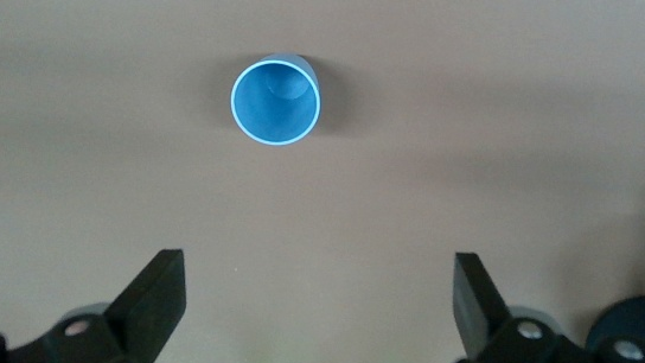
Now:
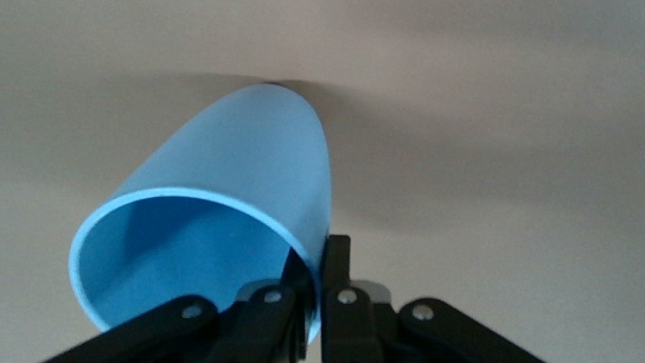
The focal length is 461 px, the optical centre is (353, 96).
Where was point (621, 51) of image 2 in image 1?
[455, 35]
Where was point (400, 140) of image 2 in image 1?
[358, 84]
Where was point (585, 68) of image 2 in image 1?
[440, 44]
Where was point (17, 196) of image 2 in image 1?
[158, 124]
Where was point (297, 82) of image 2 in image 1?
[308, 55]
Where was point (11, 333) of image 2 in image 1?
[137, 219]
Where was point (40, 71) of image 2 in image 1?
[184, 53]
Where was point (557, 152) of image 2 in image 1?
[435, 87]
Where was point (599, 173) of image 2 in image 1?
[457, 99]
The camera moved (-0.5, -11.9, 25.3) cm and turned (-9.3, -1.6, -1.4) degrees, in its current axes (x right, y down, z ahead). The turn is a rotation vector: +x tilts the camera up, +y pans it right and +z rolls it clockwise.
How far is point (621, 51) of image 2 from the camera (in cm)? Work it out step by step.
Same point in image 1: (455, 35)
Lens distortion: small
Without the rotation = (455, 35) rotated by (9.3, 1.6, 1.4) degrees = (475, -41)
Disparity in x = 475 - 621 = -146 px
Pixels from centre = 475 - 353 = 122 px
Depth = (focal length * move right - pixels from centre * move ahead) / disparity = (461 * (-0.5) - 122 * 25.3) / (-146) = (-230.5 - 3086.6) / (-146) = -3317.1 / (-146) = 22.7 cm
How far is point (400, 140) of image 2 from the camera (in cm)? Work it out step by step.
Same point in image 1: (358, 84)
Lens distortion: small
Without the rotation = (358, 84) rotated by (9.3, 1.6, 1.4) degrees = (372, 8)
Disparity in y = 8 - 140 = -132 px
Pixels from centre = 8 - 96 = -88 px
Depth = (focal length * move down - pixels from centre * move ahead) / disparity = (461 * (-11.9) - (-88) * 25.3) / (-132) = (-5485.9 - (-2226.4)) / (-132) = -3259.5 / (-132) = 24.7 cm
